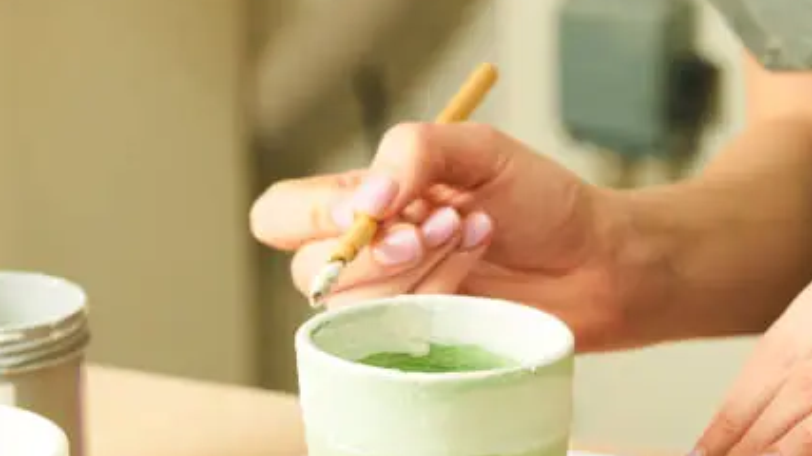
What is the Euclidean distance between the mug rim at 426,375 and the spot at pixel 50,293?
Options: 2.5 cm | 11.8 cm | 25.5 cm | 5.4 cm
25.5 cm

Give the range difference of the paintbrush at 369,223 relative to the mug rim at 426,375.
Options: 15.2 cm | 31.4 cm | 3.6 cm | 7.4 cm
15.2 cm

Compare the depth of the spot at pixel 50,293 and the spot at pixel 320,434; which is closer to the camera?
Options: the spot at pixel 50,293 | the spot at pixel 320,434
the spot at pixel 320,434

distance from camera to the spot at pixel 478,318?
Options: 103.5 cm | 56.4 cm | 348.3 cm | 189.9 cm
103.5 cm

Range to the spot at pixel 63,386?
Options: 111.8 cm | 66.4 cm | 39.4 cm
111.8 cm

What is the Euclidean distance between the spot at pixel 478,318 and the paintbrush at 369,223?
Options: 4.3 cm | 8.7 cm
8.7 cm

